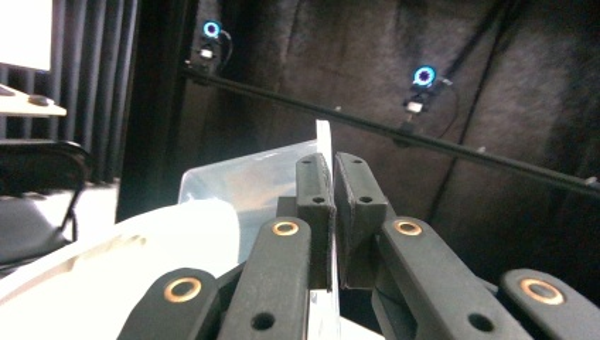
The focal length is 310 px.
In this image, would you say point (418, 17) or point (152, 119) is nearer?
point (418, 17)

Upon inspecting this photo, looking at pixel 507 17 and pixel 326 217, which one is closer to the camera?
pixel 326 217

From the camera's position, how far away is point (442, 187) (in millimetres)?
1124

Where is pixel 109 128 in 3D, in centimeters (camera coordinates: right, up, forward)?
(-136.4, 30.1, 218.6)

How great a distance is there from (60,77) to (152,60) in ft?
3.535

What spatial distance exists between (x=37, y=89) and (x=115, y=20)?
0.663m

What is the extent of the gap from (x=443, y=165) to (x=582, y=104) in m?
0.441

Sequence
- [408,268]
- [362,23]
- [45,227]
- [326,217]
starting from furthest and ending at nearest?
[362,23] > [45,227] > [326,217] > [408,268]

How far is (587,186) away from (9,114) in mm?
2026

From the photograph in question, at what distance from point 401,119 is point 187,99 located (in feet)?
2.999

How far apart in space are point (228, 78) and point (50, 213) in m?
0.842

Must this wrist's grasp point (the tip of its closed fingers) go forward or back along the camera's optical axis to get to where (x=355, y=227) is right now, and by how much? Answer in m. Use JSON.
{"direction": "back", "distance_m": 0.034}

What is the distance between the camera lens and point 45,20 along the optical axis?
4.871ft

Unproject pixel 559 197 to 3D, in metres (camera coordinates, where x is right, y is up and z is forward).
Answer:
(0.858, -0.090, 1.007)

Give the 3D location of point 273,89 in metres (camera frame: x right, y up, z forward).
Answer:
(-0.111, 0.339, 1.299)

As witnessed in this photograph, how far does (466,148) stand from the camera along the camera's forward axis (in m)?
1.068

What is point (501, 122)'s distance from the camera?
1.039m

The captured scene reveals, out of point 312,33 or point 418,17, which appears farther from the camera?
point 312,33

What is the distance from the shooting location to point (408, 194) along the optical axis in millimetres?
1168

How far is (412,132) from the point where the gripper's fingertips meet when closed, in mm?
1091

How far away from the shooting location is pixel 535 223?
103.9cm

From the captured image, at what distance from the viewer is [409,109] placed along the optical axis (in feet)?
3.650

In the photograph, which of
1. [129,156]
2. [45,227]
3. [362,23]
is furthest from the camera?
[129,156]

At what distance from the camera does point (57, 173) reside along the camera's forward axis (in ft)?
2.751

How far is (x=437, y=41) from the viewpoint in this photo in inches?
42.50

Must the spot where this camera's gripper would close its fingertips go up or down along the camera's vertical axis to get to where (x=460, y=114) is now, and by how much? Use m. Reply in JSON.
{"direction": "up", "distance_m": 0.206}

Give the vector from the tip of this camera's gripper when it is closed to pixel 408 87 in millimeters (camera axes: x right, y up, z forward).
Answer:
(387, 313, 1012)
